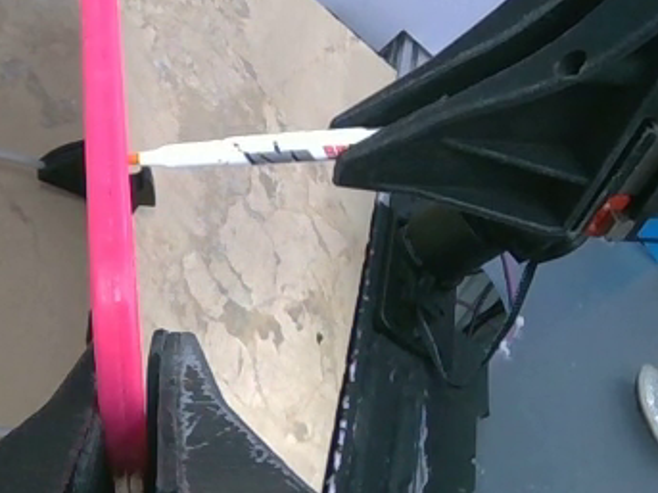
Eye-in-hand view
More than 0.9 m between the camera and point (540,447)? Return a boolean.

false

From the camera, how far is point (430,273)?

approx. 0.650 m

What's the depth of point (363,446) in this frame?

approx. 0.527 m

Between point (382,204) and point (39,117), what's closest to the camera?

point (39,117)

